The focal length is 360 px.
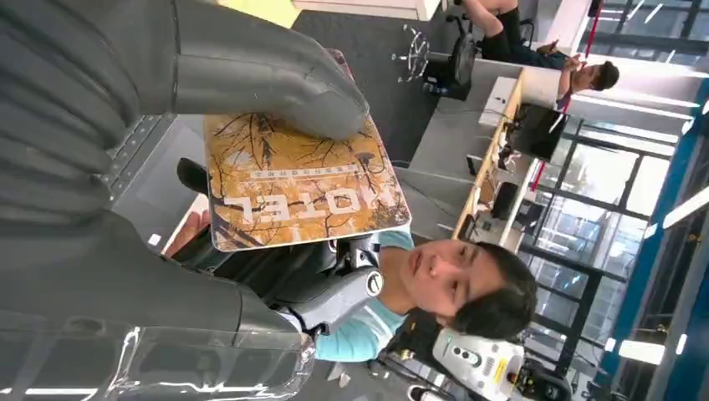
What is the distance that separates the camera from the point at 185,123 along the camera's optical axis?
53.4cm

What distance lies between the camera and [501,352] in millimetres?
1637

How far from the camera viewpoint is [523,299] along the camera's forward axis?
55.1cm

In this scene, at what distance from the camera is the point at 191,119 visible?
54.2 cm

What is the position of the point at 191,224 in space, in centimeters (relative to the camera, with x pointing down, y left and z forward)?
(3.6, 28.0, 61.5)

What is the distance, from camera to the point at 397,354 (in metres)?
1.972

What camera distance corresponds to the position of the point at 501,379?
1.606 metres

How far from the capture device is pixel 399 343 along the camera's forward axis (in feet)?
6.488

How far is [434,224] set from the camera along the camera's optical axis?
260.9 cm

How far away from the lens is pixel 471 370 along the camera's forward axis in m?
1.653
